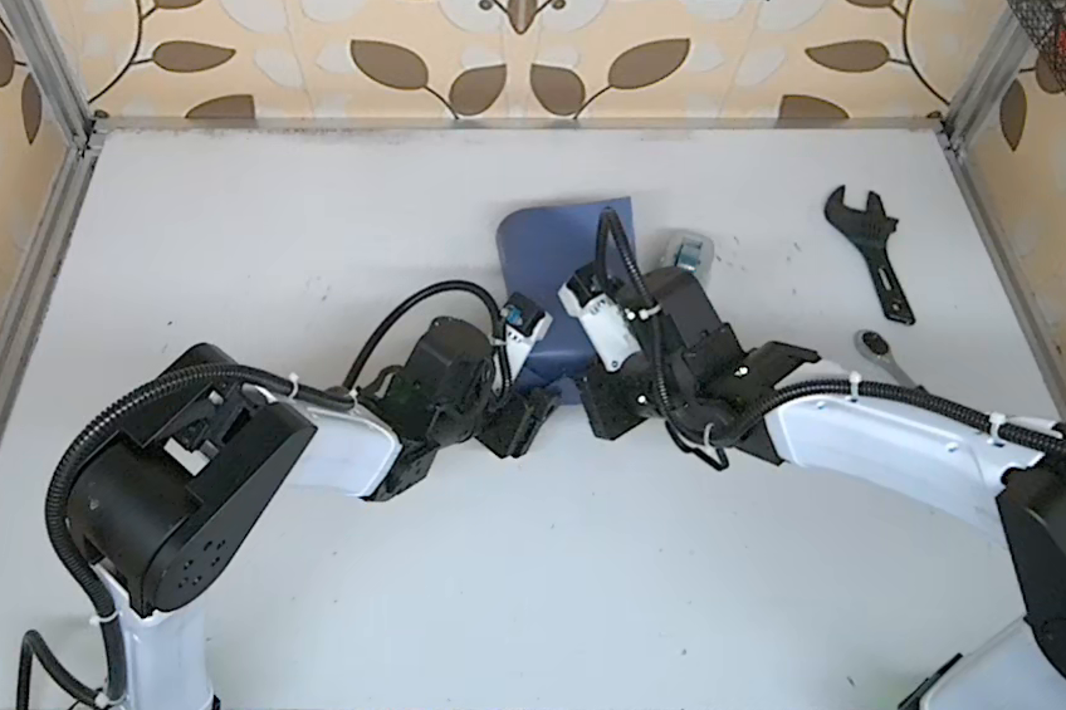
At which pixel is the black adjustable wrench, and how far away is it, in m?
(870, 226), 1.107 m
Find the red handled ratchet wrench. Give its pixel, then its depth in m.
(868, 341), 1.003 m
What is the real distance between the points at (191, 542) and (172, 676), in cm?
17.8
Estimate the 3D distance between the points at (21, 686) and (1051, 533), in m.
0.763
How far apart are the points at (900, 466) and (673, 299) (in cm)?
20.0
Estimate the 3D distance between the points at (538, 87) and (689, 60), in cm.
19.6
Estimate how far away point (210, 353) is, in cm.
56.9
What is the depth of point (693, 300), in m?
0.709
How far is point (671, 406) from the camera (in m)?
0.704
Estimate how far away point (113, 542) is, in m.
0.499
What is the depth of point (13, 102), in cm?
114.1
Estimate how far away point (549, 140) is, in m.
1.219
